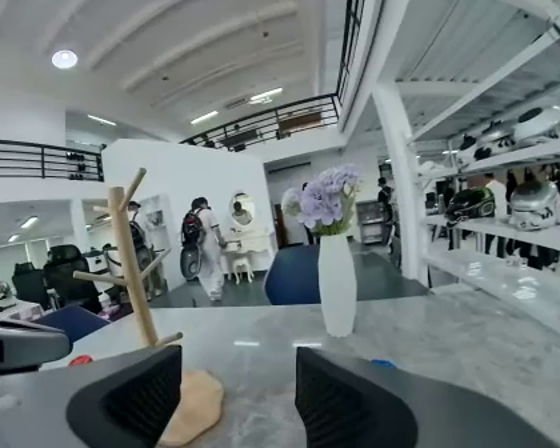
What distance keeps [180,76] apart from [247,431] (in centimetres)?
754.5

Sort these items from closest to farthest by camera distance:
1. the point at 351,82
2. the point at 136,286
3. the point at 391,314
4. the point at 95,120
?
the point at 136,286 < the point at 391,314 < the point at 351,82 < the point at 95,120

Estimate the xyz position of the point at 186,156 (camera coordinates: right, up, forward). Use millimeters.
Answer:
(-1726, 1325, 3484)

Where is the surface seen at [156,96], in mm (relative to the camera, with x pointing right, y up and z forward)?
(-3915, 4495, 5499)

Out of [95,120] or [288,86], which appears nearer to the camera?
[95,120]

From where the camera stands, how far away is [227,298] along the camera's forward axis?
8.467ft

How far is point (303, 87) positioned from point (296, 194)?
8660 millimetres

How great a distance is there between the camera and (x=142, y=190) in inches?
140.62

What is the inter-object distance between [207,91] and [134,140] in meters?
3.876

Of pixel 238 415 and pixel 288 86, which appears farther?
pixel 288 86

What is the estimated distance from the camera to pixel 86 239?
10.119 ft

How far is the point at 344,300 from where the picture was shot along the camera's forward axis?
37.2cm

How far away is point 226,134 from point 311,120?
2.203m

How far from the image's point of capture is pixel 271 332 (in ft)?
1.413

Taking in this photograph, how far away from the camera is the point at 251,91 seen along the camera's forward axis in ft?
22.469

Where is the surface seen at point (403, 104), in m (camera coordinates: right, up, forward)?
(1.498, 1.417, 2.148)

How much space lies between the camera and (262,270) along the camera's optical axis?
3.249 metres

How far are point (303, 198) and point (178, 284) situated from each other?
12.574 feet

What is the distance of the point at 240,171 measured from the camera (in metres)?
3.433

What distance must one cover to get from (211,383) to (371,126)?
454.5 centimetres

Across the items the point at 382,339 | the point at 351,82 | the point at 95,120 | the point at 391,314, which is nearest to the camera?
the point at 382,339

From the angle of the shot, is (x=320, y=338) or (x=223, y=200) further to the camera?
(x=223, y=200)

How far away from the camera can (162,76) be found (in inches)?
189.53
